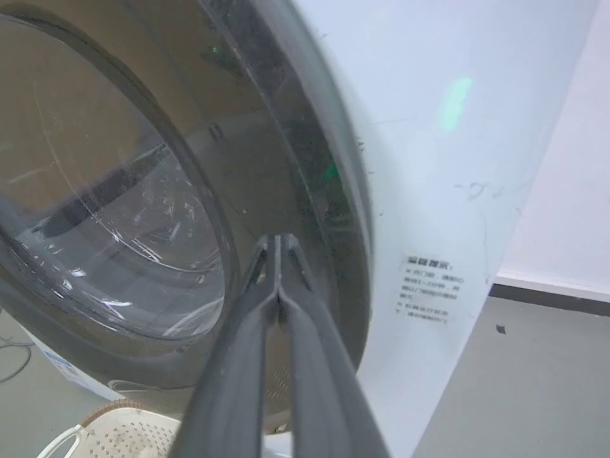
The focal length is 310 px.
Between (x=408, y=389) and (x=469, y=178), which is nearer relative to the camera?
(x=469, y=178)

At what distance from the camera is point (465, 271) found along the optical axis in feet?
0.562

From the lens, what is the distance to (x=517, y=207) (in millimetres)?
146

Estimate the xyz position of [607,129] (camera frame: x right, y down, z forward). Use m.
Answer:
(0.511, -0.168, 0.548)

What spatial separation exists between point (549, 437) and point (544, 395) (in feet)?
0.261

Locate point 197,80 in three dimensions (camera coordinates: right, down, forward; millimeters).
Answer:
(-41, -57, 115)

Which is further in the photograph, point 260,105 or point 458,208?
point 458,208

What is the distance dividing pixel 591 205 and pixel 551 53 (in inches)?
27.06

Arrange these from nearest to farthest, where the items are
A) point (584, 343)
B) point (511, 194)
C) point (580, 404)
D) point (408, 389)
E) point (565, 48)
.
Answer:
point (565, 48) < point (511, 194) < point (408, 389) < point (580, 404) < point (584, 343)

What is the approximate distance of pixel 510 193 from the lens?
5.61 inches

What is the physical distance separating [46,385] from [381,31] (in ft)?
2.852

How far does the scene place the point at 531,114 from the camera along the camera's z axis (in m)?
0.124

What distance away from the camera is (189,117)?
123 mm

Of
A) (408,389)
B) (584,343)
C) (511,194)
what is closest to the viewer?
(511,194)

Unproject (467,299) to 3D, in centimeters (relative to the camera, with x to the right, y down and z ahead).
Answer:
(9.0, 3.9, 18.1)

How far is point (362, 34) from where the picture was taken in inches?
4.88

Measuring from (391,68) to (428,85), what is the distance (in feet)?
0.053

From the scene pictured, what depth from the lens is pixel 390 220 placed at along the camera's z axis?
0.167 meters

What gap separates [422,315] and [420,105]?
0.405 feet

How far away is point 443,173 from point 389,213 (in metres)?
0.032

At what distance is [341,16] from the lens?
0.403 feet

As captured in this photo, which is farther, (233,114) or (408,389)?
(408,389)

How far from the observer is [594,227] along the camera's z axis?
64.6 centimetres
